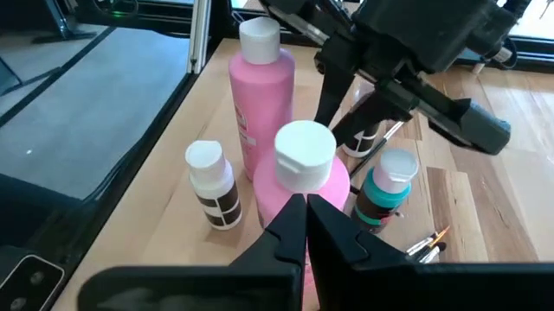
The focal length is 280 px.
Vertical direction in the photo, the wide pink bottle at (x=262, y=64) to the paint bottle at (x=210, y=176): down.
On the horizontal axis of the image, the gripper is positioned relative to the paint bottle at (x=210, y=176) on the right.
To avoid the wide pink bottle at (x=262, y=64), the gripper should sidestep right.
